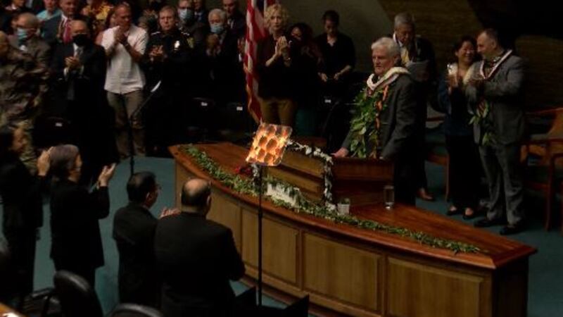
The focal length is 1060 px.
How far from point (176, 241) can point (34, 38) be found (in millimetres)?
5722

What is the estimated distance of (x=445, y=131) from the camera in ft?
30.9

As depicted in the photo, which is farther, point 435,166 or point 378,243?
point 435,166

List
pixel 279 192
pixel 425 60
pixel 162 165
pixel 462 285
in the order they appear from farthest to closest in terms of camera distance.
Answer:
pixel 162 165, pixel 425 60, pixel 279 192, pixel 462 285

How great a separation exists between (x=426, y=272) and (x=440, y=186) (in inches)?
158

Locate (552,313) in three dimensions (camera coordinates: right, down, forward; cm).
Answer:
(187, 107, 736)

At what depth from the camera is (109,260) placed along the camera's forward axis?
8.59 metres

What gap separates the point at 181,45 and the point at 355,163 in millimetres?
4601

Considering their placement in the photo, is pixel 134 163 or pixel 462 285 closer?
pixel 462 285

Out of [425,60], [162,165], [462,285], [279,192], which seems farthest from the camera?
[162,165]

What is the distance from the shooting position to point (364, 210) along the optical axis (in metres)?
7.31

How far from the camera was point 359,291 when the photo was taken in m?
6.88

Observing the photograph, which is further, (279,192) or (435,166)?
(435,166)

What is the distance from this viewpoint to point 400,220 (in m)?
7.05

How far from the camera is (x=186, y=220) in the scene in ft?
18.6

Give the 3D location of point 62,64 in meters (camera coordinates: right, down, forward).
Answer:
(-2.29, -0.99, 11.16)

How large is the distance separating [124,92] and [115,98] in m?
0.15

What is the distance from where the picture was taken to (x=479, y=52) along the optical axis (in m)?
8.65

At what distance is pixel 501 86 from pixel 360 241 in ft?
7.73

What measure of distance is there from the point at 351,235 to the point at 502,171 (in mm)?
2544

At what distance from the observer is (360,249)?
22.3 feet

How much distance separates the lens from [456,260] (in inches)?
249

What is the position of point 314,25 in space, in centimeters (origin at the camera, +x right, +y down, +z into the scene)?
(40, -164, 1314)
